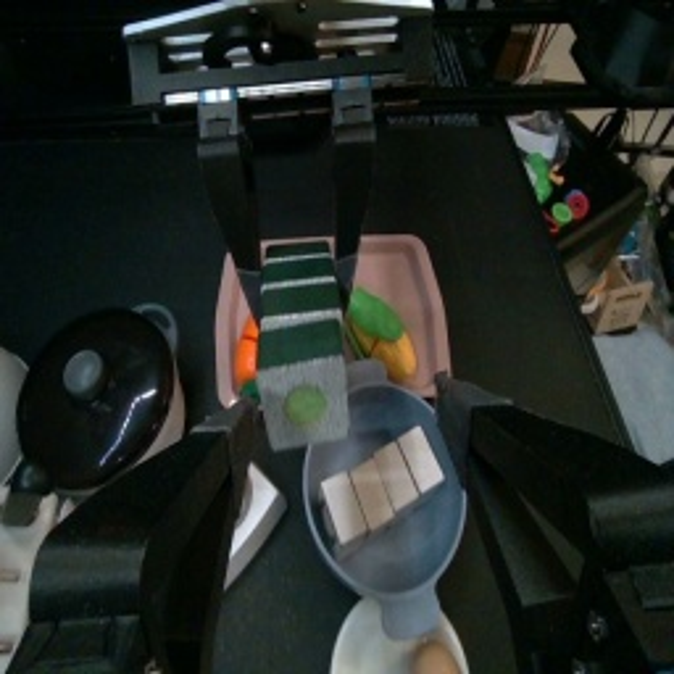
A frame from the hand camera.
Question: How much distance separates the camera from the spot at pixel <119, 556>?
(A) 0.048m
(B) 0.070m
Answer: B

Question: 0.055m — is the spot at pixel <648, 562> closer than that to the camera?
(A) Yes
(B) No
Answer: B

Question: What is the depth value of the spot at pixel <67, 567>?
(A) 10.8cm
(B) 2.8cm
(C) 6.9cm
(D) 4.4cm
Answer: C

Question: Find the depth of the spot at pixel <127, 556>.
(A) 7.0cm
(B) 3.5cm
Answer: A

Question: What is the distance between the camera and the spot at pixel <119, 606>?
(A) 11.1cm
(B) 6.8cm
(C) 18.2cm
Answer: B

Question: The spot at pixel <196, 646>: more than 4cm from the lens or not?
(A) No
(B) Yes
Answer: B

